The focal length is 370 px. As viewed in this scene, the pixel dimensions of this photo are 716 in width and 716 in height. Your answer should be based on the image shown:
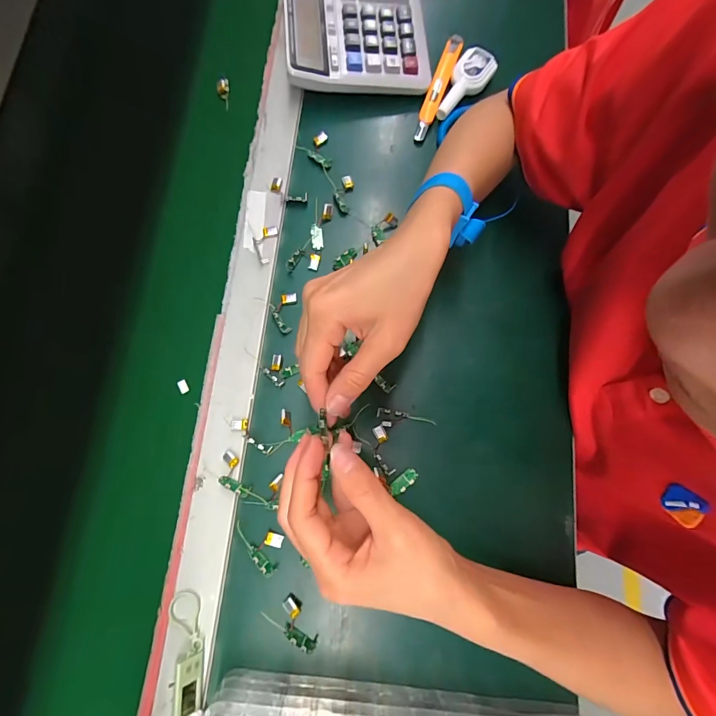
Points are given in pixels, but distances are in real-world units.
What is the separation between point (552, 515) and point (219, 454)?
0.30 meters

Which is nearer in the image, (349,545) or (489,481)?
(349,545)

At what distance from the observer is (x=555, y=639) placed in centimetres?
23.7

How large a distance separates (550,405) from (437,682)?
0.842ft

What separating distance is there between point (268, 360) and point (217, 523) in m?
0.15

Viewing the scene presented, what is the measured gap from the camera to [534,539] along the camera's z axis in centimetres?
32.5

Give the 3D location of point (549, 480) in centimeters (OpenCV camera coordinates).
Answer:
(17.6, 11.2, 33.9)

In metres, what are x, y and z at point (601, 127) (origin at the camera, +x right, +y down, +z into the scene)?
(0.167, -0.157, 0.253)

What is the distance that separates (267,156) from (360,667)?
496mm

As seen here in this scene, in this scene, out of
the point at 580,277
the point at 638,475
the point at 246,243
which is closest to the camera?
the point at 638,475

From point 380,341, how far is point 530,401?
0.20 m

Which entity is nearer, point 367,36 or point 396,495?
point 396,495

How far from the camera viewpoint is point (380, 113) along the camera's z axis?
418 millimetres

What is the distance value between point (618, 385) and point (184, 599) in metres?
0.40

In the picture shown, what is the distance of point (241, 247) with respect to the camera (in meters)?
0.38

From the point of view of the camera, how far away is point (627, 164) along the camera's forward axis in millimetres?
248

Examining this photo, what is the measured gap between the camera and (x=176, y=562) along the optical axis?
12.65 inches

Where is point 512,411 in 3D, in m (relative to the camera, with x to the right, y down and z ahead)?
(0.147, 0.051, 0.352)

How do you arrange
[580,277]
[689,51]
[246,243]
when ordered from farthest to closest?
[246,243] > [580,277] > [689,51]

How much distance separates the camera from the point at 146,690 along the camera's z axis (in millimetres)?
301

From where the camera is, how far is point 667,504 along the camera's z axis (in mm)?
259

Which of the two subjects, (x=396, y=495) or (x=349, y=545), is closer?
(x=349, y=545)

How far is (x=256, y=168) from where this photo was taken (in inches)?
15.42
